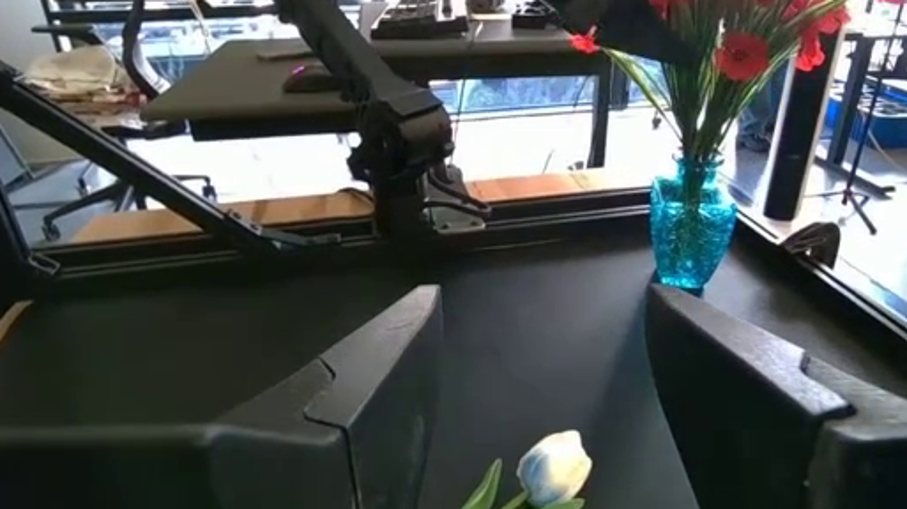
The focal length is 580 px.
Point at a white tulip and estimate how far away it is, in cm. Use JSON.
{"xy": [552, 472], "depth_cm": 32.7}
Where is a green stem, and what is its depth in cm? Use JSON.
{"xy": [517, 502], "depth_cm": 33.4}
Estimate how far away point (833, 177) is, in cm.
296.8
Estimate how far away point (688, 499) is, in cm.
33.9
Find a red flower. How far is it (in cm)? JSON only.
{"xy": [741, 53], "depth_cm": 39.3}
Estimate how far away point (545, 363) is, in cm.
44.7
